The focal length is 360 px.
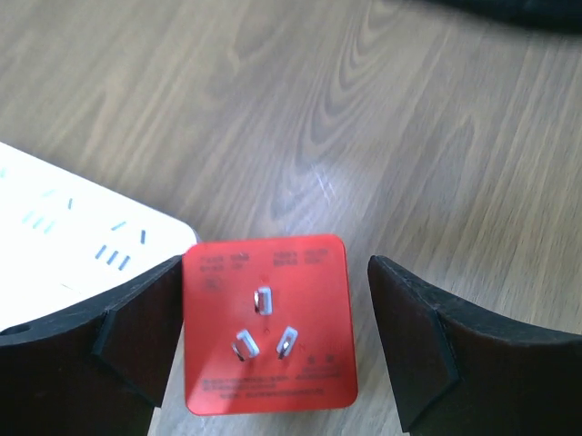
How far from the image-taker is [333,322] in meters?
0.124

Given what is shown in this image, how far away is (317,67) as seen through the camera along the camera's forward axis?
0.219 m

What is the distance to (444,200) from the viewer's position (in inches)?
7.60

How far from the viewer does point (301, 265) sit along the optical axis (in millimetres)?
128

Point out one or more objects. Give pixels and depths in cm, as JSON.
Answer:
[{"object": "red plug", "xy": [268, 322], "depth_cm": 12.4}]

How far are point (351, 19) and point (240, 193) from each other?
0.444 feet

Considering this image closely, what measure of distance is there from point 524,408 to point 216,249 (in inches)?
3.95

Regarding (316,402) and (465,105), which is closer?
(316,402)

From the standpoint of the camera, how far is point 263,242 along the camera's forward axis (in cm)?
13.0

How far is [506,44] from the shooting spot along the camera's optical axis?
216 millimetres

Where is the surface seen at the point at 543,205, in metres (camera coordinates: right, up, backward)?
(0.134, 0.009, -0.189)

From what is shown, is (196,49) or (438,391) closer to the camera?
(438,391)

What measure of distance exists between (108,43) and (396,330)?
248 mm

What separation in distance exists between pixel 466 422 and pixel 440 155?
15.7cm

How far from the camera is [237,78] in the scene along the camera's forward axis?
0.220m

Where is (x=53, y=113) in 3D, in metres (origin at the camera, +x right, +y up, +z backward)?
(-0.151, 0.069, -0.221)

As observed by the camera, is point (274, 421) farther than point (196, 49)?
No

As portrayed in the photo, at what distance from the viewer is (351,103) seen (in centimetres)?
21.1
